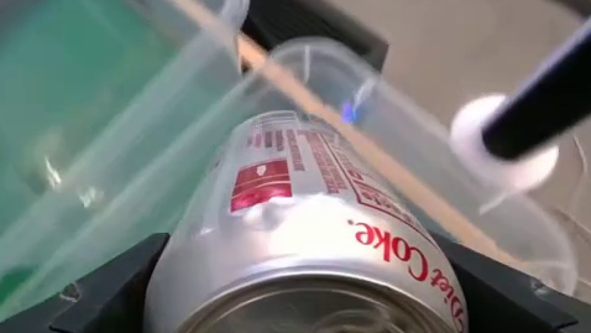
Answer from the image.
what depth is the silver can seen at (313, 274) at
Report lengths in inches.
The silver can seen at (313, 274) sits about 2.5 in away.
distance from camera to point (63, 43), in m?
It's about 0.414 m away.
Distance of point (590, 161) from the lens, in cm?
Roughly 119.7 cm from the viewpoint.
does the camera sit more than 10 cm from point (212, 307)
no
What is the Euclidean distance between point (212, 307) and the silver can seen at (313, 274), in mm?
Looks like 18 mm.
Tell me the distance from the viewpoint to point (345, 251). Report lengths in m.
Around 0.068 m.
